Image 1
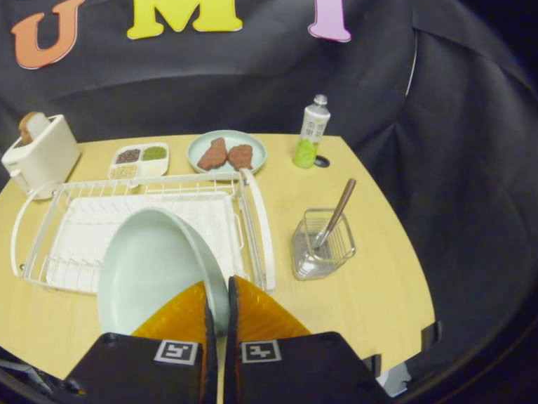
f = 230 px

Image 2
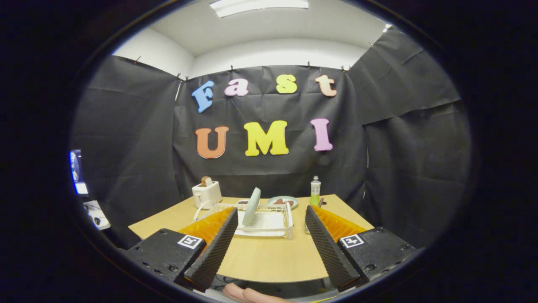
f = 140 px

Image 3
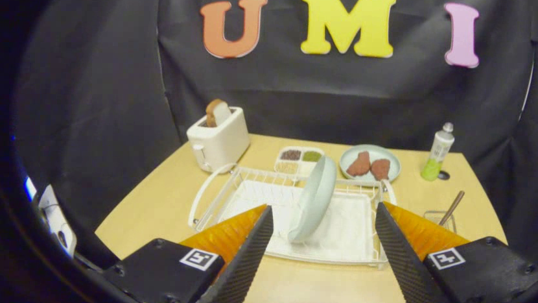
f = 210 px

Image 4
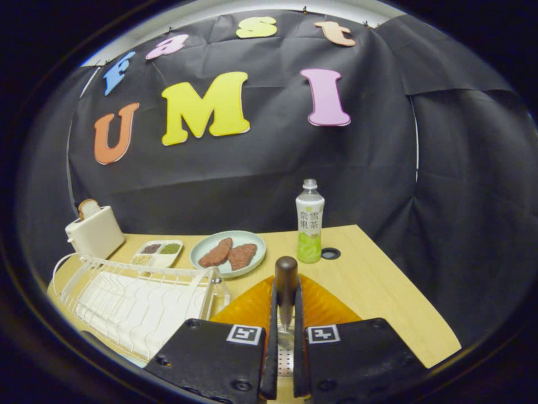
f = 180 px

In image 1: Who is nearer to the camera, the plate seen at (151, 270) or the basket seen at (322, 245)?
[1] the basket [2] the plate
2
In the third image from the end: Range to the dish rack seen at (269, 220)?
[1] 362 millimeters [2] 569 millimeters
2
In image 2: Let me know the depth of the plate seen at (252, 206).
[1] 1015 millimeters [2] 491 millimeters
2
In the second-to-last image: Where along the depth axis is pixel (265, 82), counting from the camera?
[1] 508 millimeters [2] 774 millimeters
2
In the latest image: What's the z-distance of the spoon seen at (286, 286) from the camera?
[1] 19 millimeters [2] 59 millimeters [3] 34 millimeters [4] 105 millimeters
4
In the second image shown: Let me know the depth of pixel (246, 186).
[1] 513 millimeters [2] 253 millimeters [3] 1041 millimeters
3
